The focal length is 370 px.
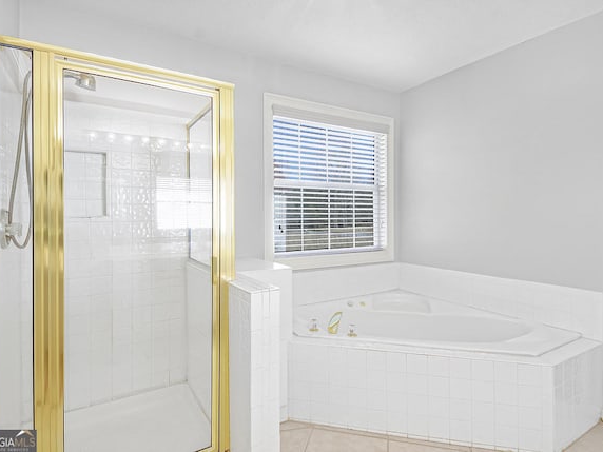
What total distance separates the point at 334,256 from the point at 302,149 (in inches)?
38.4

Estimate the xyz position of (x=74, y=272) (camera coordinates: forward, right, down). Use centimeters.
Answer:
(155, -95, 19)

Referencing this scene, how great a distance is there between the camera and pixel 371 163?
11.7 ft

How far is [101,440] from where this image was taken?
162cm

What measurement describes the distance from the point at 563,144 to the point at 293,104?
6.33ft

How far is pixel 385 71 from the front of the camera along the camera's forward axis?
309cm

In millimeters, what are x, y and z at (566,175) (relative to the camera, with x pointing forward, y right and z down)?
(2372, 1728, -330)

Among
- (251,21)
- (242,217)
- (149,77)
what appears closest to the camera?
(149,77)

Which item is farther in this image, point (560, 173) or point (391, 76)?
point (391, 76)

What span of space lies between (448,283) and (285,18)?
7.90 feet

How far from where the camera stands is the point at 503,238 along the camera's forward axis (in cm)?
276

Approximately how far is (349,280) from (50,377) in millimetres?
2306

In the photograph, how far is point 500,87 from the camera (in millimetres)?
2740

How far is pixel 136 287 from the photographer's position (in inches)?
67.2

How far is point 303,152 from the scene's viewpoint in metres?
3.13

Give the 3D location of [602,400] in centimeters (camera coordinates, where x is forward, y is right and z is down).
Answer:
(220, 182, 106)

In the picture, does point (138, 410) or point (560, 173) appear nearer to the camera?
point (138, 410)

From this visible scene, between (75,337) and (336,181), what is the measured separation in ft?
7.72

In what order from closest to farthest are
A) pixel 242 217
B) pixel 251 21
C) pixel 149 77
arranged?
1. pixel 149 77
2. pixel 251 21
3. pixel 242 217

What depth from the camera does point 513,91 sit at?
265cm

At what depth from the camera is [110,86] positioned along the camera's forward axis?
62.8 inches

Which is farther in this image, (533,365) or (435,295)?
(435,295)

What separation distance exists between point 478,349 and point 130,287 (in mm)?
1853
